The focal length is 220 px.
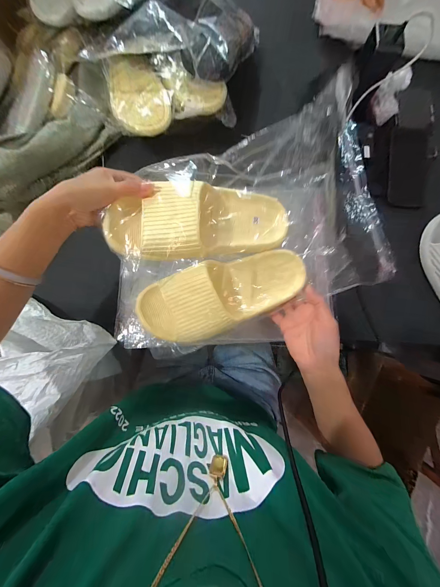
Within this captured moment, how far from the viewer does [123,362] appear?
56.1 centimetres

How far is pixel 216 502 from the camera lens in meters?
0.209

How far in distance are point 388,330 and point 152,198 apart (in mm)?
550

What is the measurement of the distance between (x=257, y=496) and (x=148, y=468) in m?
0.114

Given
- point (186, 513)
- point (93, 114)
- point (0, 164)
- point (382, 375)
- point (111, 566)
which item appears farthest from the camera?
point (382, 375)

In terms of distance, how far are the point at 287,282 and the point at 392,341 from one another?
0.335 m

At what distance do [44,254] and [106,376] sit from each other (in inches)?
13.14

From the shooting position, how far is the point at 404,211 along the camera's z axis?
0.448 meters

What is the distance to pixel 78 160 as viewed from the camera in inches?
16.89

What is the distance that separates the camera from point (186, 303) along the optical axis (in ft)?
0.957

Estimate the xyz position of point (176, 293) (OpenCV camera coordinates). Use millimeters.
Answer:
(-59, 0, 295)

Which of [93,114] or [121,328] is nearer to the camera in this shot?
[121,328]

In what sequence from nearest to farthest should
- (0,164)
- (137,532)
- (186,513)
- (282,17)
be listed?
(137,532) < (186,513) < (0,164) < (282,17)

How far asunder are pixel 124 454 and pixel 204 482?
0.090m

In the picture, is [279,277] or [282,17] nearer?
[279,277]

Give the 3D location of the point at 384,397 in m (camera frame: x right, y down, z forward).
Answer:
(0.620, 0.390, 0.816)

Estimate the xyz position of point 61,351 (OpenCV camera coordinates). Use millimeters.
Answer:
(-257, 95, 352)

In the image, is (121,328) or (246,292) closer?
(246,292)

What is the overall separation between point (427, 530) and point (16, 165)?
6.931 feet

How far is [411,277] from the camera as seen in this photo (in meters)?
0.441

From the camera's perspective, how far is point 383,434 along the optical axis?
2.639ft

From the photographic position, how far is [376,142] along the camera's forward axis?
1.468ft

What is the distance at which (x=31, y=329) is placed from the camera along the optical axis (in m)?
0.383
